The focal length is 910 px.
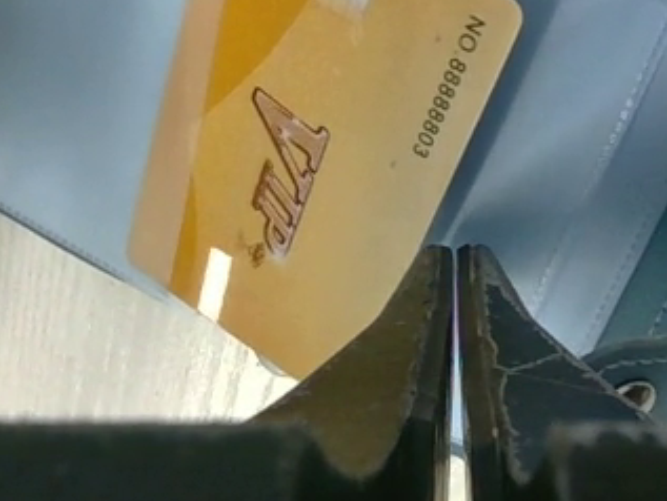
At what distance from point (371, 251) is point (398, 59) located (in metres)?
0.035

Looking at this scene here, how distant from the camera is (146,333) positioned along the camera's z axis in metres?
0.211

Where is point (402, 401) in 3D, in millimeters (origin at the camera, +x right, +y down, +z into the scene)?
(7, 14, 85)

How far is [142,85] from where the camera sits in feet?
0.550

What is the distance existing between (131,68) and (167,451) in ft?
0.460

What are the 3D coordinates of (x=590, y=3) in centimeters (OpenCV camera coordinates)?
(3.9, -3.7, 13.2)

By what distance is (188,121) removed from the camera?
16.6 cm

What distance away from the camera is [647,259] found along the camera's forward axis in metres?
0.148

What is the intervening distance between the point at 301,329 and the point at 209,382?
0.045m

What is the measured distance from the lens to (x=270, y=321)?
6.92 inches

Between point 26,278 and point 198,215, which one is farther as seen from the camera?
point 26,278

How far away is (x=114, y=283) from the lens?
20.8 centimetres

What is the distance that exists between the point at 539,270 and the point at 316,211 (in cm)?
4.0

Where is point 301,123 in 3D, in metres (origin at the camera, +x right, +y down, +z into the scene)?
(-0.005, -0.021, 0.154)

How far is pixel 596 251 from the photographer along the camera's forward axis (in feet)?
0.495

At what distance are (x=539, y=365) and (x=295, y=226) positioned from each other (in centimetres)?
7.7

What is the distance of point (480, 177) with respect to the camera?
150 millimetres

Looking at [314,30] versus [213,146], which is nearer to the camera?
[314,30]

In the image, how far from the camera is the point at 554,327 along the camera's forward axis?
16.0cm

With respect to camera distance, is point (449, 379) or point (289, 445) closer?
point (289, 445)

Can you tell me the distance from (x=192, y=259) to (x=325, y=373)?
8.9 centimetres

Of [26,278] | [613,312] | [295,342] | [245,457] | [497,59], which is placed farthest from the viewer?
[26,278]

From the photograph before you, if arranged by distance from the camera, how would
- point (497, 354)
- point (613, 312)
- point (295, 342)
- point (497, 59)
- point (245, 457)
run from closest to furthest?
point (245, 457) < point (497, 354) < point (497, 59) < point (613, 312) < point (295, 342)
